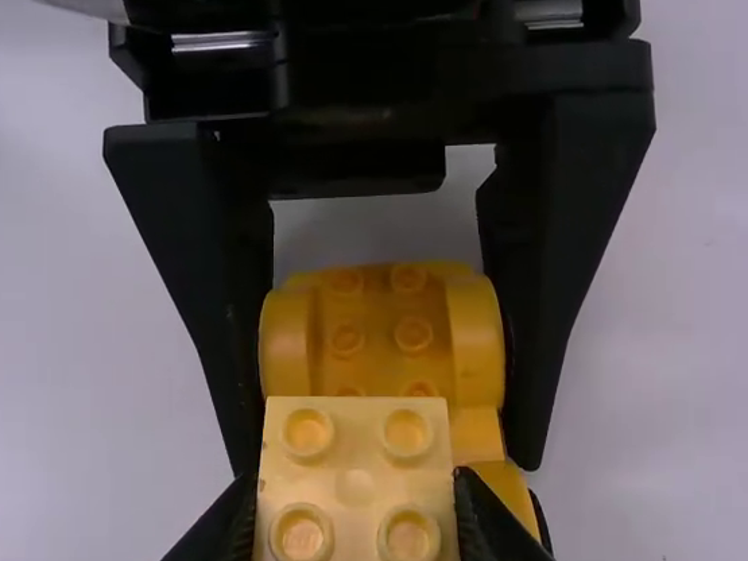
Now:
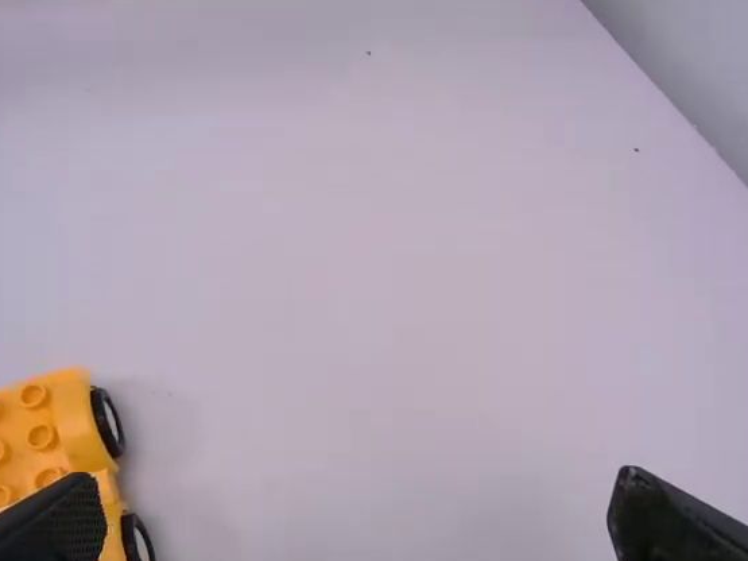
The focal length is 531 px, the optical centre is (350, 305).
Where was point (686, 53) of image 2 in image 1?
out of view
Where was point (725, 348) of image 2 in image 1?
out of view
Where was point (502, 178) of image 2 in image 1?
out of view
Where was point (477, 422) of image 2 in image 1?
out of view
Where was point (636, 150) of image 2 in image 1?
out of view
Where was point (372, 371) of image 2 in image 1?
out of view
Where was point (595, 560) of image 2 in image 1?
out of view
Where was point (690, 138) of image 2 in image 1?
out of view
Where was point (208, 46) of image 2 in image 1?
out of view
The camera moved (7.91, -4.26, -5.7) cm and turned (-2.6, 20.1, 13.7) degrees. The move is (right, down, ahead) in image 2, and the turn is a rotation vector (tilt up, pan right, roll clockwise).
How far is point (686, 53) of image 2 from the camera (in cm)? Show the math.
In image 1: out of view, so can't triangulate
Depth by eye ≈ 35.4 cm
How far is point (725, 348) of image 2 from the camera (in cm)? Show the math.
In image 1: out of view, so can't triangulate
Depth by eye ≈ 25.7 cm
